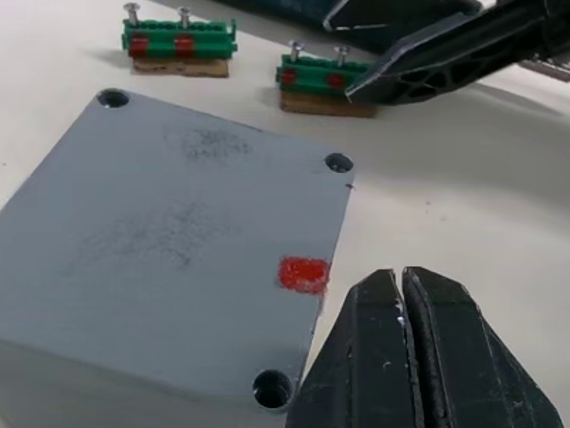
Between the spot at 314,258 and the spot at 436,183, the one that comes first in depth is the spot at 314,258.
The camera's distance to the spot at 77,248 comes out to 12cm.
The straight-line distance between the spot at 314,258 and the spot at 77,248 is 5cm.
The estimated depth of the spot at 353,13 from the camera is 25cm.
Between the spot at 246,13 and the spot at 91,315, the distance is 22cm.
